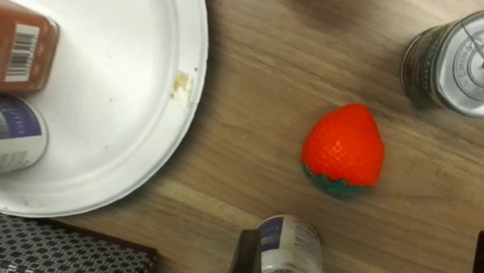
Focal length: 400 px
Operator: So how far is the black patterned box at pixel (x=45, y=263) from the red strawberry at pixel (x=344, y=144)?
Robot: 17.1cm
Operator: Would the red strawberry at pixel (x=344, y=144) make it through a 2cm-wide passage?
Robot: no
Operator: The red strawberry at pixel (x=344, y=144) is how far from the camera?
Robot: 20.7cm
Operator: If I'm looking through this camera, how far away is the black patterned box at pixel (x=45, y=263)?
Robot: 21.5cm
